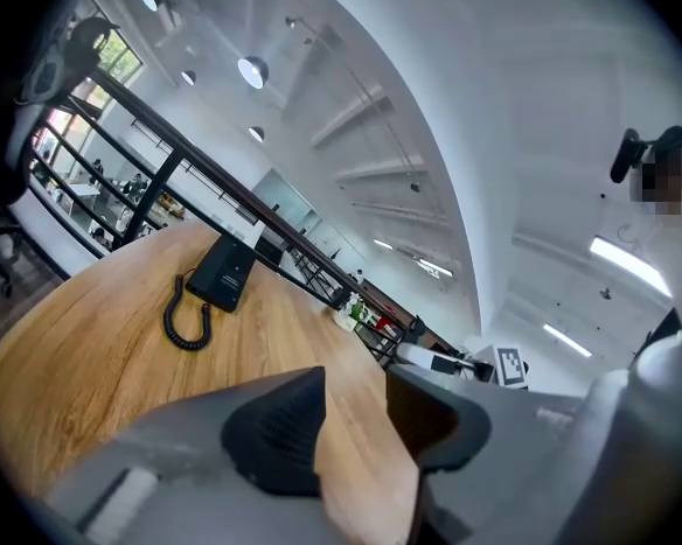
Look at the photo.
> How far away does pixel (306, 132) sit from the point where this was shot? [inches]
~176.0 inches
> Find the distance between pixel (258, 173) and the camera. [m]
~5.017 meters
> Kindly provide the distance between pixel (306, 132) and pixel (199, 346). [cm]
~610.4 centimeters
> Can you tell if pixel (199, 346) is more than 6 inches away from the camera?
yes
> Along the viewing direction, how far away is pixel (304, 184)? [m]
~5.642 meters
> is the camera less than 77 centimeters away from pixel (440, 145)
no
